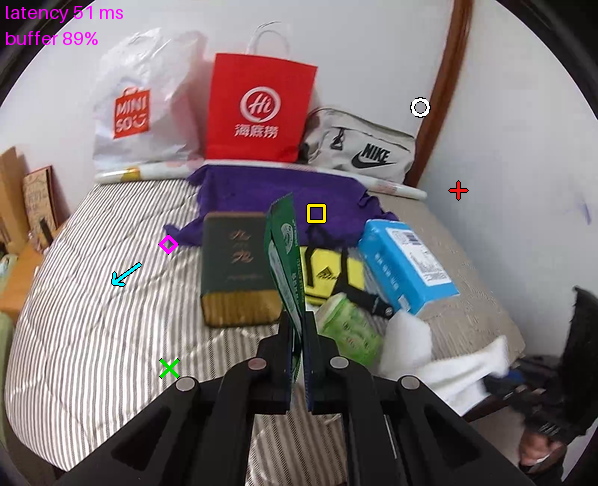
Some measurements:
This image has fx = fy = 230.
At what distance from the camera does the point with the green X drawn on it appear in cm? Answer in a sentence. That's 17.5 cm.
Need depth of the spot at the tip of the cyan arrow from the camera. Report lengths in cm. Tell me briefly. About 21.9 cm from the camera.
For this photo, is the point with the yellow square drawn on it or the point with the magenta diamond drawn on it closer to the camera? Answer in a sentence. Pretty sure it's the point with the magenta diamond drawn on it.
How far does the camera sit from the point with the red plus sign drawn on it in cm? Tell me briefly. 60.5 cm.
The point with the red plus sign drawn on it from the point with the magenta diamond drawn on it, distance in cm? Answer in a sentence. I'd say 82.0 cm.
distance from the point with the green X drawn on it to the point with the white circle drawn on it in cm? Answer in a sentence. The distance is about 96.7 cm.
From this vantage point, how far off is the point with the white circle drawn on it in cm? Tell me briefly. Estimated at 60.3 cm.
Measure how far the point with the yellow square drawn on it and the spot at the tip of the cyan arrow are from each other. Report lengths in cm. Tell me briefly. Somewhere around 34.4 cm.
